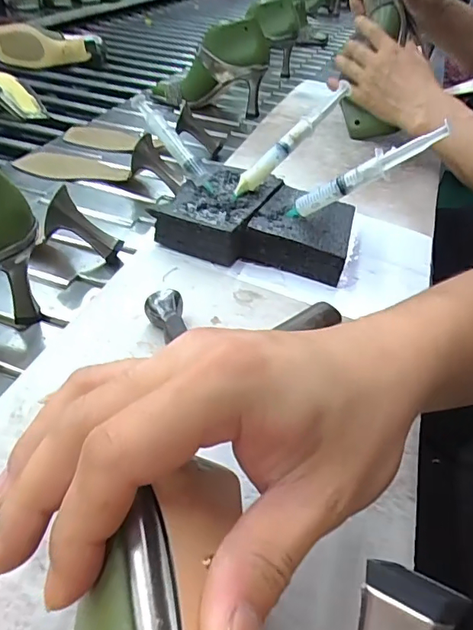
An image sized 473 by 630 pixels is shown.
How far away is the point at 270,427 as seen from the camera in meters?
0.156

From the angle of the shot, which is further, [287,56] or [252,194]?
[287,56]

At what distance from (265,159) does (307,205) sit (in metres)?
0.069

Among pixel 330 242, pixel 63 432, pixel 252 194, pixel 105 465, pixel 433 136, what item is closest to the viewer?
pixel 105 465

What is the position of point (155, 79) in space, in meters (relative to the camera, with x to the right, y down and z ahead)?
(-0.174, -0.504, 1.065)

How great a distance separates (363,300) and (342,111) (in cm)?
38.1

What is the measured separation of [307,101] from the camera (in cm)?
81.8

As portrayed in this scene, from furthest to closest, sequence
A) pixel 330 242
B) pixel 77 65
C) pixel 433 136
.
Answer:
pixel 77 65, pixel 330 242, pixel 433 136

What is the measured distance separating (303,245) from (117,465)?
0.302m

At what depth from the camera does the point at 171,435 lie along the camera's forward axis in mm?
147

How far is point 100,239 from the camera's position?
49.7cm

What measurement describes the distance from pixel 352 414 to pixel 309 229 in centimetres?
27.8

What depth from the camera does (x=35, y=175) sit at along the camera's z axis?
654 millimetres

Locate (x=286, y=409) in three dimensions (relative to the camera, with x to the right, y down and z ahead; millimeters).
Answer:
(16, 30, 157)

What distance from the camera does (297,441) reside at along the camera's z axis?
0.522 ft

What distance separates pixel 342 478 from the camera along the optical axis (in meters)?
0.165

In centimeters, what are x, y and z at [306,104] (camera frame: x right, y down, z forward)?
(11.3, -34.2, 80.6)

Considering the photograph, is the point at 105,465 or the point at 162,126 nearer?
the point at 105,465

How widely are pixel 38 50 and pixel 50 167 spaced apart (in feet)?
1.699

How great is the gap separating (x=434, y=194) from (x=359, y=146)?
0.153m

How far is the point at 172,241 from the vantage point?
433 mm

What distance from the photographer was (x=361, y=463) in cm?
17.0

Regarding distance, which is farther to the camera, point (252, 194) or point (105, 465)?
point (252, 194)
